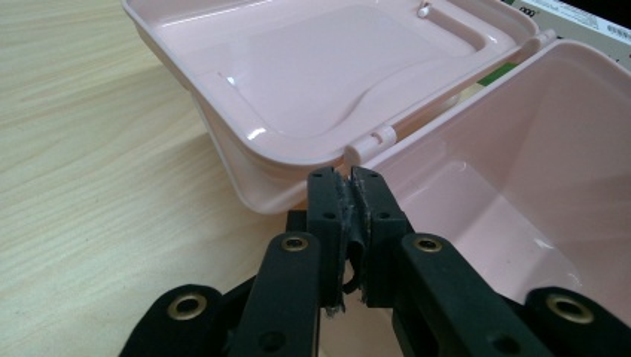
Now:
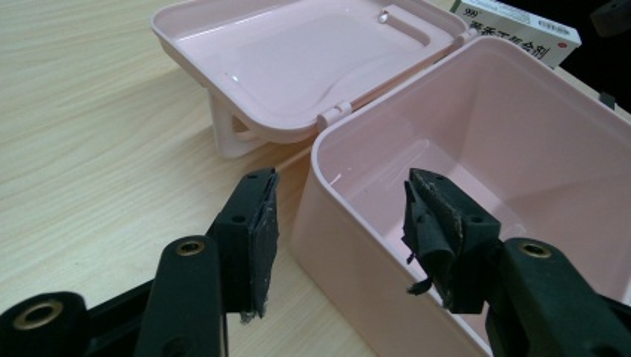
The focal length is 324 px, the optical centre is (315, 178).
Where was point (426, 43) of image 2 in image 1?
[479, 47]
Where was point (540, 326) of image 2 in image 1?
on the gripper
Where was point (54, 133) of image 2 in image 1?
[11, 135]
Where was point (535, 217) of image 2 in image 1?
[597, 268]
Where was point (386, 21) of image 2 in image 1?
[427, 16]
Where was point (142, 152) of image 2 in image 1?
[119, 164]
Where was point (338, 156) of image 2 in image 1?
hidden
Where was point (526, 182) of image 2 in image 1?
[589, 224]
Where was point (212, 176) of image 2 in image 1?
[203, 198]
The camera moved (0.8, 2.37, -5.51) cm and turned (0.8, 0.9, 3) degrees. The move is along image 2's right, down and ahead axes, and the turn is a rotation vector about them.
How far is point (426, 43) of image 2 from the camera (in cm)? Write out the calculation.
Same point in image 1: (479, 47)
Lens distortion: small
Corrected for the turn = (479, 47) rotated by (-0.8, -0.9, -3) degrees = (465, 45)
Parallax in x = 465 − 426 = 39 px
Pixels from centre = 465 − 315 = 150 px
Depth = (focal length × move right − pixels from centre × move ahead) ÷ parallax = (324 × 0.8 − 150 × (-5.51)) ÷ 39 = (259.2 − (-826.5)) ÷ 39 = 1085.7 ÷ 39 = 27.8 cm
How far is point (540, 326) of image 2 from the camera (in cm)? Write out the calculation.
Same point in image 1: it moves with the camera, so can't triangulate
Depth by eye ≈ 5.3 cm
